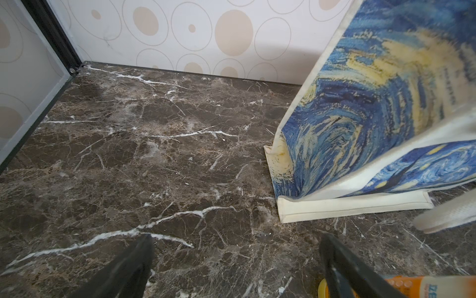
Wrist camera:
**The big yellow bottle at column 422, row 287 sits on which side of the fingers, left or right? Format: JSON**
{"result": "right"}

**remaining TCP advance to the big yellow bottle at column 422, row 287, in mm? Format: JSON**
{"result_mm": 10}

